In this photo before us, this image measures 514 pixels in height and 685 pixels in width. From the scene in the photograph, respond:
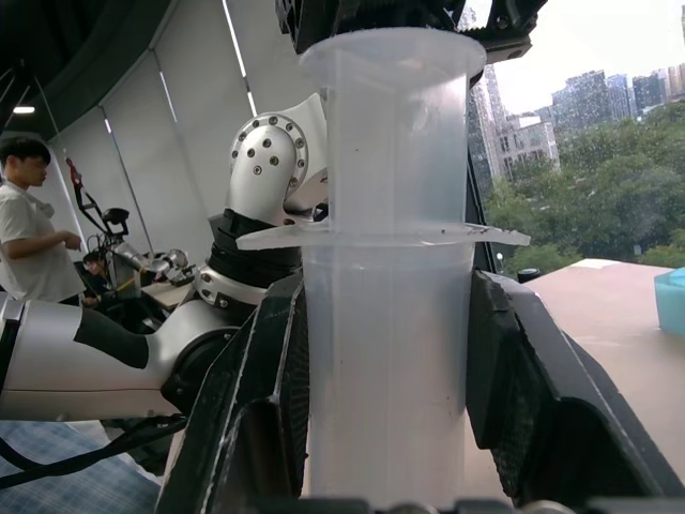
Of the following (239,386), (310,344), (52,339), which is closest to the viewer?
(239,386)

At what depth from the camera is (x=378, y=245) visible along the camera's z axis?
0.07 metres

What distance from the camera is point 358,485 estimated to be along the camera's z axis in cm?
8.7

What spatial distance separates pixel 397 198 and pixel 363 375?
0.03 metres

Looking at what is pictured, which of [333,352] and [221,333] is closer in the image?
[333,352]

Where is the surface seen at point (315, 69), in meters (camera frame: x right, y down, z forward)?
(-0.004, -0.036, 0.081)

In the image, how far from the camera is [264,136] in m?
0.24

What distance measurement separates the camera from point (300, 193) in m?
0.26

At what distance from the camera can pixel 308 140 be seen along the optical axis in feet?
0.79

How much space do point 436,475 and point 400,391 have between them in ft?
0.07

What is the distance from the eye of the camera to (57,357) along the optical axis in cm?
22.2

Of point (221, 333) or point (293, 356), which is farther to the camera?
point (221, 333)

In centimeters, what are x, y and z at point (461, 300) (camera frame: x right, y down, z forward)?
(2.4, 0.8, 7.9)

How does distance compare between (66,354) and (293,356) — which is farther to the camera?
(66,354)

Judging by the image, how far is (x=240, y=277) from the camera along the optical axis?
0.25m

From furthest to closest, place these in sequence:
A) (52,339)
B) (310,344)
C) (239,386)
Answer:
(52,339), (310,344), (239,386)

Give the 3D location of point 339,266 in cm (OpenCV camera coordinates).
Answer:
(0.1, 0.2, 7.8)

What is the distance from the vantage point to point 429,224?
78 mm

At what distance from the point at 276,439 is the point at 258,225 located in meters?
0.20

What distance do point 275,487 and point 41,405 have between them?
225 mm

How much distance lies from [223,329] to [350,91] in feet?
0.63

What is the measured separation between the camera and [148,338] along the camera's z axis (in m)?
0.27

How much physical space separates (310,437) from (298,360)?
0.086 ft
